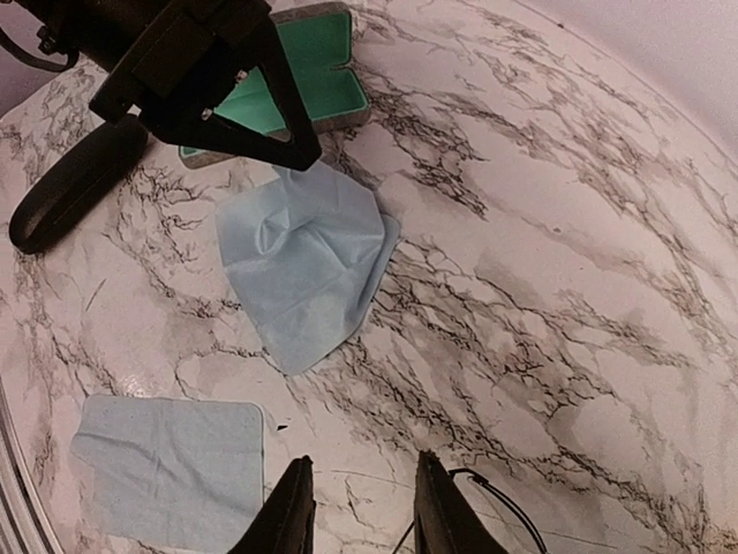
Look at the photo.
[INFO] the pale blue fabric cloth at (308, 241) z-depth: 26.7 cm
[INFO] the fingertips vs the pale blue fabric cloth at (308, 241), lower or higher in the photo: Lower
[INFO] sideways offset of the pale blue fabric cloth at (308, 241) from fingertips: Left: 3.5 cm
